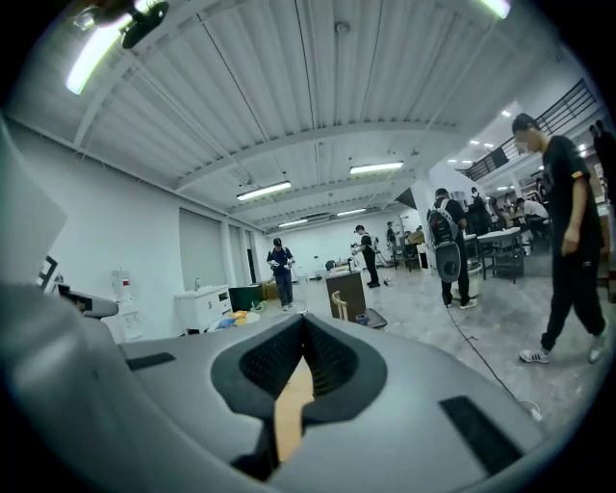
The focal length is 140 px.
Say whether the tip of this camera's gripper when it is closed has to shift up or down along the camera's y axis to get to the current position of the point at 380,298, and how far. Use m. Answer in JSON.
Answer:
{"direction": "down", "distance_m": 1.038}

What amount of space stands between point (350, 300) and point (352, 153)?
2646 millimetres

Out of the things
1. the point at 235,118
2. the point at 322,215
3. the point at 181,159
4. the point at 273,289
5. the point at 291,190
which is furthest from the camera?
the point at 322,215

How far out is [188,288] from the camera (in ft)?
7.834

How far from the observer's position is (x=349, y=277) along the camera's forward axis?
1792 mm

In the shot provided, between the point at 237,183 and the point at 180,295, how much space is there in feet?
7.866

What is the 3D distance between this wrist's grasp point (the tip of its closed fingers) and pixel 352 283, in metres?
1.839

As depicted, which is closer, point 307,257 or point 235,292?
point 235,292

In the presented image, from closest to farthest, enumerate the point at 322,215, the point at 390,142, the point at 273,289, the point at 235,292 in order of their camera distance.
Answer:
1. the point at 390,142
2. the point at 235,292
3. the point at 273,289
4. the point at 322,215

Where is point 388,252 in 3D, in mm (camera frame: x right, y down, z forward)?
(2985, 350, 4890)

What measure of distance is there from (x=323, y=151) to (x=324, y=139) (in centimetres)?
59.2

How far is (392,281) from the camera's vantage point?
3.487 m

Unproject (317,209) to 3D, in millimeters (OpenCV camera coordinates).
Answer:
(359, -1136, 4809)

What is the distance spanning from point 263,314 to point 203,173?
2.994m

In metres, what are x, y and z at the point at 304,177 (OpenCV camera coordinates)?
(-0.042, -1.508, 3.181)

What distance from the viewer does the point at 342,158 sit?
265.5 cm

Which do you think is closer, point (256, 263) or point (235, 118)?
point (235, 118)

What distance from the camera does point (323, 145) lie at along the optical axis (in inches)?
87.76

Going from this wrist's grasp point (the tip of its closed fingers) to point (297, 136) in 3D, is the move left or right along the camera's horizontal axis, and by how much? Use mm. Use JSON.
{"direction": "left", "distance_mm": 116}

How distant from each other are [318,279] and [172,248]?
425.9 centimetres

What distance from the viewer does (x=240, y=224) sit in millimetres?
4638

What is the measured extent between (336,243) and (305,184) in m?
2.369

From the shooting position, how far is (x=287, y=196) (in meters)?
3.726

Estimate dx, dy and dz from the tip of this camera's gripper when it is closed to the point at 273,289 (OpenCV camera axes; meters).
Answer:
(-0.992, 1.363, 4.184)

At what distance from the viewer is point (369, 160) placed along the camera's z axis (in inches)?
110.57

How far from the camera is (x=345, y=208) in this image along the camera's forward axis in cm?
478.2

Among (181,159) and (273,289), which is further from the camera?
(273,289)
